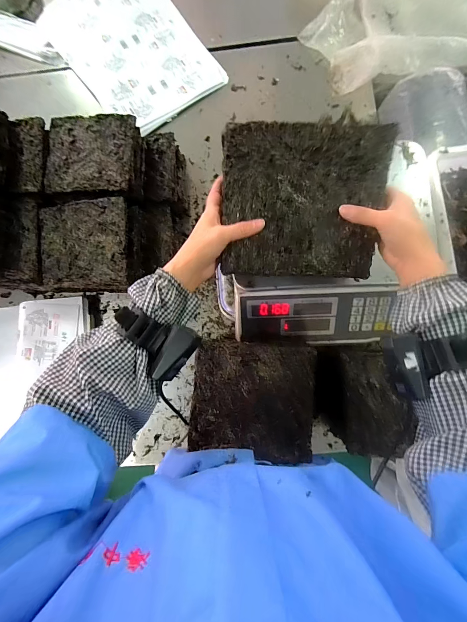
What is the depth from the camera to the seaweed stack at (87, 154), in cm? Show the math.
Edges: (47, 155), (143, 154)
True size across the view ≈ 21.6 cm
Apparent size = √((143 - 47)² + (155 - 154)²) = 96 px
Focal length ≈ 280 px
Depth = focal length × true size / apparent size = 280 × 21.6 / 96 = 63.0 cm
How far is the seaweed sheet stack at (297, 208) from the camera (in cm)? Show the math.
Edges: (221, 197), (386, 197)
True size across the view ≈ 20.5 cm
Apparent size = 386 - 221 = 165 px
Depth = focal length × true size / apparent size = 280 × 20.5 / 165 = 34.8 cm
